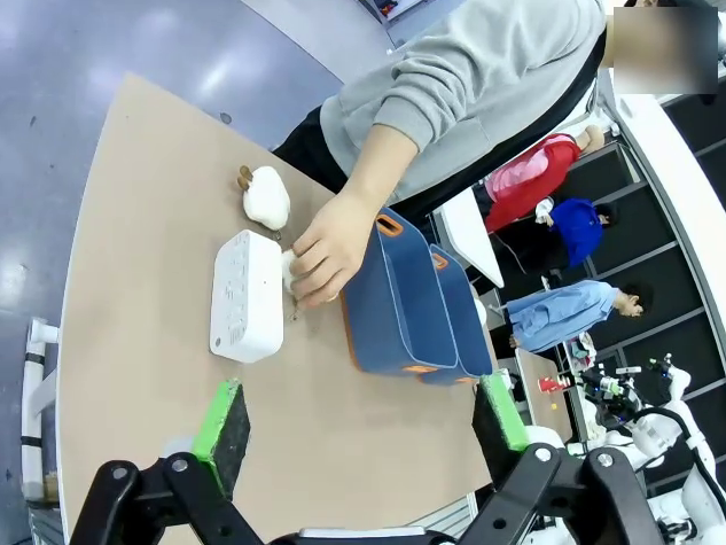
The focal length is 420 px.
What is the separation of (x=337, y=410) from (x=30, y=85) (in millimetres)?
1540

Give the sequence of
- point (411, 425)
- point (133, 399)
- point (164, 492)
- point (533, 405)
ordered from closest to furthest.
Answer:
point (164, 492), point (133, 399), point (411, 425), point (533, 405)

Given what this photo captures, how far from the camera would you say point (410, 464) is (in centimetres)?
62.9

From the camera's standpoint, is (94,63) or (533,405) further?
(533,405)

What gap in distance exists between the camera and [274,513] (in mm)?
386

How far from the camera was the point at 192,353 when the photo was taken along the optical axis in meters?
0.394

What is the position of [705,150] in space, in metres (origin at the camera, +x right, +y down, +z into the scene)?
(4.064, -1.460, 3.558)

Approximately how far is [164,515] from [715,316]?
15.760 ft

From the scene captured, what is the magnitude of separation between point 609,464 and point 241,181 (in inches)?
20.87

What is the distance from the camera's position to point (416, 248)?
0.820 meters

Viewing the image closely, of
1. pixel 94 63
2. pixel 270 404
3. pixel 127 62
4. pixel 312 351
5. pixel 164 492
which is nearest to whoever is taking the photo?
pixel 164 492

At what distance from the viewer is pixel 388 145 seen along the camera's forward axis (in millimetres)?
543

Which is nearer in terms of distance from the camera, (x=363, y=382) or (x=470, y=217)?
(x=363, y=382)

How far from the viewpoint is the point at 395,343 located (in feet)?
1.889

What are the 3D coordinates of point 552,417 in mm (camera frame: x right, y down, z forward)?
(1059, 805, 2064)

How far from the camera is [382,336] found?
1.943 ft

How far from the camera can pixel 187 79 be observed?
179.4cm

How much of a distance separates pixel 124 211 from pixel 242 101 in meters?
2.000

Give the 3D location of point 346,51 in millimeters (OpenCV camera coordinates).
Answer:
(-144, -1989, 3373)

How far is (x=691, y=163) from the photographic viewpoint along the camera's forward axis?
144.39 inches

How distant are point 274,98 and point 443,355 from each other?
2.205 meters

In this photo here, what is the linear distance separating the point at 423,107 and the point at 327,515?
0.550 m

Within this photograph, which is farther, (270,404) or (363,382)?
(363,382)
